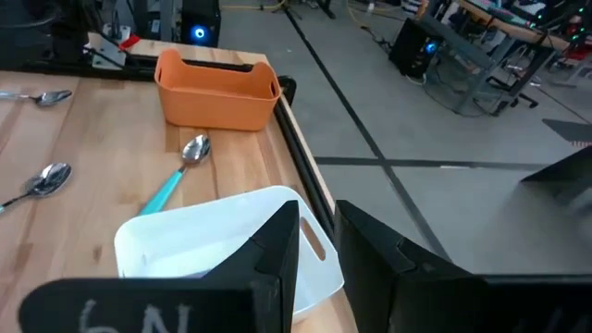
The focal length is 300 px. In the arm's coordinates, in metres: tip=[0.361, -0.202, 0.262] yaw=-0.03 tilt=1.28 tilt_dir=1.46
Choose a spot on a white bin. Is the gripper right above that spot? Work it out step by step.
White bin: pixel (173, 243)
Going straight down, the gripper lands: below the image
Gap right in the image ≈ -0.088 m
Gap up in the image ≈ 0.129 m
Image right, in the arm's axes = (cos(yaw), sin(yaw)) = (cos(-0.03), sin(-0.03)) = (1.000, -0.030)
Image up, in the arm's axes = (-sin(yaw), cos(yaw)) = (0.030, 1.000)
Move = gap right · image right + gap up · image up = -0.088 · (1.000, -0.030) + 0.129 · (0.030, 1.000) = (-0.084, 0.132) m
New position = tip + move = (0.361, -0.202) + (-0.084, 0.132) = (0.277, -0.070) m
Length of the move = √((-0.084)² + 0.132²) = 0.156 m
Lined up (within 0.02 m)? 0.156 ≥ 0.02, so no
